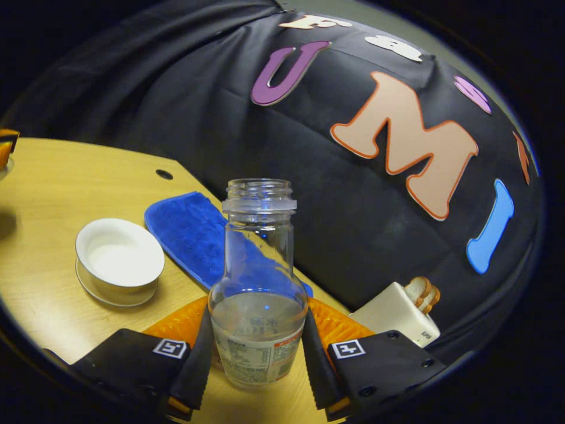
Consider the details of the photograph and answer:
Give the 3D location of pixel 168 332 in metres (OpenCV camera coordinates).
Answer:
(-0.062, 0.077, 0.070)

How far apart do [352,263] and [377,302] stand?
0.12 m

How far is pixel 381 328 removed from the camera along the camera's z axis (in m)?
0.22

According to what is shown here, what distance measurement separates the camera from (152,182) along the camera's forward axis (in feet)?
1.33

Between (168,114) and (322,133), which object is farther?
(168,114)

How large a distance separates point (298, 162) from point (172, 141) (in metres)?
0.47

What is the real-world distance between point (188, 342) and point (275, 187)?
0.11 metres

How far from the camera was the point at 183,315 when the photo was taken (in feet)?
0.30

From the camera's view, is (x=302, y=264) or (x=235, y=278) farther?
(x=302, y=264)

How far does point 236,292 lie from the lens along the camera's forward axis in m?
0.09

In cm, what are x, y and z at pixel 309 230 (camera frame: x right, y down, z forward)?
(6.6, 5.0, 44.5)

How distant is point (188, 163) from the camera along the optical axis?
1.880 feet

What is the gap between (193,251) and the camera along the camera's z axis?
25.9 cm

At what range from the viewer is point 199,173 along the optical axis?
56.0 centimetres

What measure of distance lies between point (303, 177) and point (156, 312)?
1.361 feet

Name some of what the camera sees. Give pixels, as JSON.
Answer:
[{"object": "water bottle", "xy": [258, 282]}]

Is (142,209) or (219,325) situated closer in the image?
(219,325)

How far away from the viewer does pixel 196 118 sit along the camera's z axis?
20.74 inches
